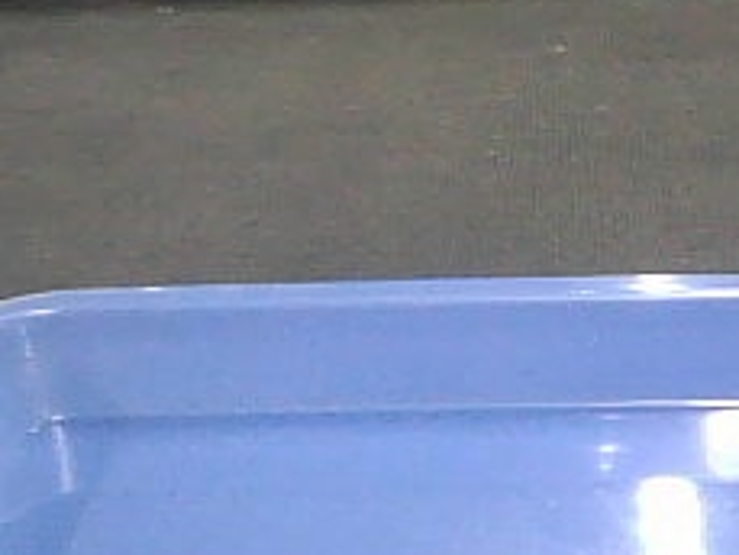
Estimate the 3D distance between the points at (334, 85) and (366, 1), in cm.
21.6
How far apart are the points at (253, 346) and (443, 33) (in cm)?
49.0
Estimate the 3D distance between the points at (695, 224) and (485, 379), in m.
0.17
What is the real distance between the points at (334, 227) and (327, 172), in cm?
7.5
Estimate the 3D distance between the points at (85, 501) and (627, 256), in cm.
23.0
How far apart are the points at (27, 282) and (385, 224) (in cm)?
13.0
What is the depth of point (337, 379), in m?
0.43
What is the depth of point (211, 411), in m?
0.43
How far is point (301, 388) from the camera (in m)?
0.43
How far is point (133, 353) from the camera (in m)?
0.43
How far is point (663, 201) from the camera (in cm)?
60.9
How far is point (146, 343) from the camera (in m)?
0.43
